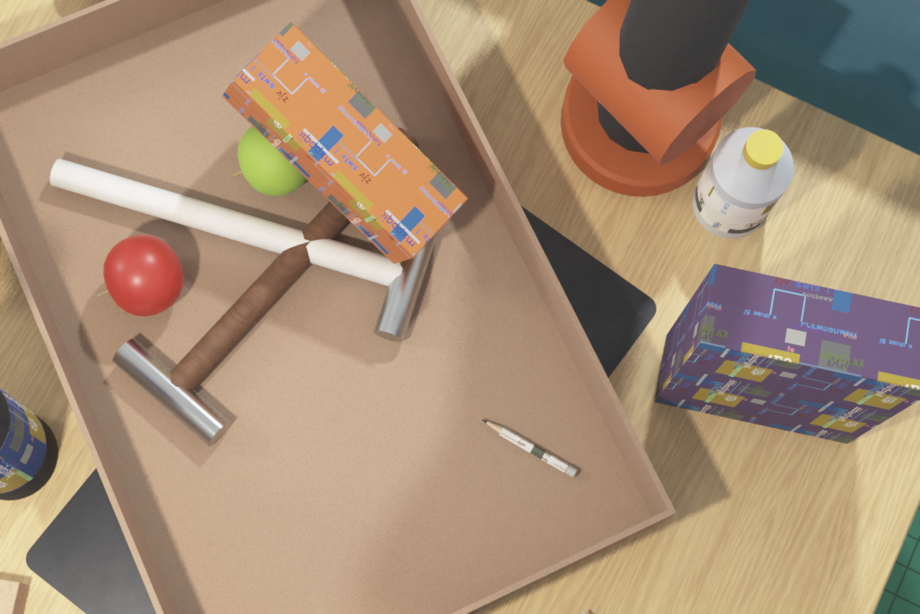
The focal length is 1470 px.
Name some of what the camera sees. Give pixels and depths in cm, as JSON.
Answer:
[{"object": "bottle", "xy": [742, 182], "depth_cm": 119.8}]

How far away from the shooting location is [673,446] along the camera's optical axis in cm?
124.9

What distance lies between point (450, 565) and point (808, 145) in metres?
0.496

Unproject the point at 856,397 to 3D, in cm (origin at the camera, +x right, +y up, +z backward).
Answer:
(29.8, -6.8, -110.3)

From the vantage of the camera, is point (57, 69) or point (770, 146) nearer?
point (770, 146)

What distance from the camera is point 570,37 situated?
1346 mm

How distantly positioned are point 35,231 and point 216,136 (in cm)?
17.8

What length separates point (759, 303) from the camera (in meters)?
1.058

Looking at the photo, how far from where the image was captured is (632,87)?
1.168 meters

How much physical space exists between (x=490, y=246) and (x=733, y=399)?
253 millimetres

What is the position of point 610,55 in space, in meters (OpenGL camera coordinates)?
(0.120, 0.201, -1.169)

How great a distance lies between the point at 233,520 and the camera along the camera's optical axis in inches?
48.04

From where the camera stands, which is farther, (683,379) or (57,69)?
(57,69)

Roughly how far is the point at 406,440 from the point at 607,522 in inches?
7.19

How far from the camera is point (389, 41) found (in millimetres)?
1337

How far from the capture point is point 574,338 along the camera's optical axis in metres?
1.219

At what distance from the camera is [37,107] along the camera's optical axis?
4.301 feet
